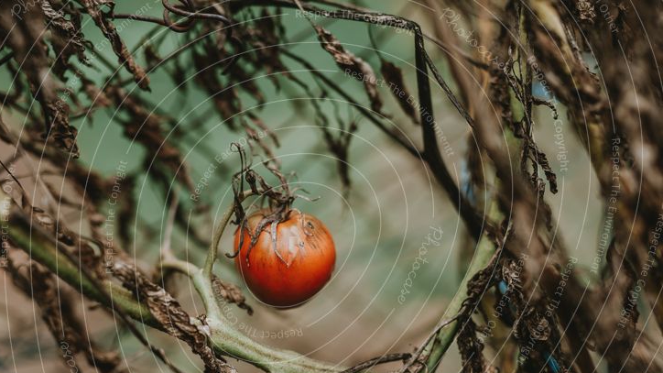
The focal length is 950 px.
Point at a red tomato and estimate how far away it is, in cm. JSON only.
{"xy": [287, 260], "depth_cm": 54.6}
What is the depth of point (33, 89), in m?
0.55
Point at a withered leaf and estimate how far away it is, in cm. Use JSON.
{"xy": [352, 65], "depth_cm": 57.7}
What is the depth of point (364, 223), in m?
0.60
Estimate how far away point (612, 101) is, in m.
0.60
